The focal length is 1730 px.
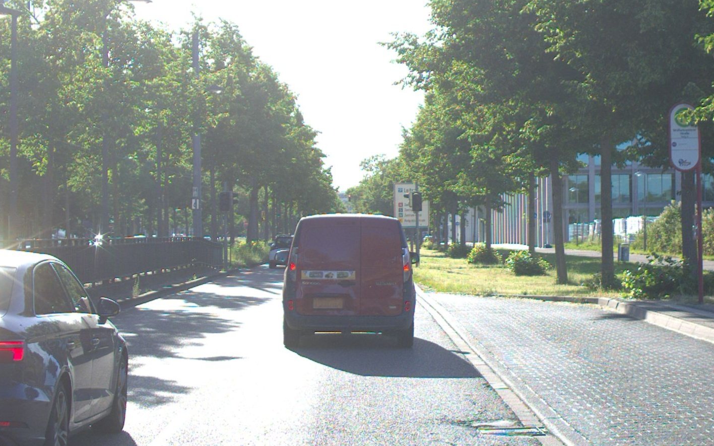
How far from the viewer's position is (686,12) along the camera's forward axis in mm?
30321

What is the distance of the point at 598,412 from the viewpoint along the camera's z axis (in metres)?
14.5

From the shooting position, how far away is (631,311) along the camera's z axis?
1156 inches

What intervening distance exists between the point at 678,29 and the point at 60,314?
920 inches

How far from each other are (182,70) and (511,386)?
2628cm

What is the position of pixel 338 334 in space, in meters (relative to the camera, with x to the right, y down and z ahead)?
(-0.25, 1.47, 22.83)

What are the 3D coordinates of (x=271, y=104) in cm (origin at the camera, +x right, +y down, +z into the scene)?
(-351, -488, 7157)

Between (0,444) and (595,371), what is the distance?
1023 cm

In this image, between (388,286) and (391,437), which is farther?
(388,286)

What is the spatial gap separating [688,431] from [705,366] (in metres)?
5.48

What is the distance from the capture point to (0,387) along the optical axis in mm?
9291

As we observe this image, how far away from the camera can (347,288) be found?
2197 centimetres

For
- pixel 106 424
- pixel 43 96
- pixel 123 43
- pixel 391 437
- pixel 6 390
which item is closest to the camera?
pixel 6 390

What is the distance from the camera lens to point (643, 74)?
99.1ft

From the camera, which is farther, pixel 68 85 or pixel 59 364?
pixel 68 85

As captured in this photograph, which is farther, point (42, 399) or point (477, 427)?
point (477, 427)

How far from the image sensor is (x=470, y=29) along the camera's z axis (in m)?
42.7

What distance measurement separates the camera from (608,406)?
15077 millimetres

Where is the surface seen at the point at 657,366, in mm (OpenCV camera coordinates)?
(3260, 1543, 18642)

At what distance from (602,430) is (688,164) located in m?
16.8

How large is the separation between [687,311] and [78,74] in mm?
12023

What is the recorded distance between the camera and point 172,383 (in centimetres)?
1724

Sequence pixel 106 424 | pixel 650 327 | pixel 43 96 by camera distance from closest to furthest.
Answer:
1. pixel 106 424
2. pixel 650 327
3. pixel 43 96
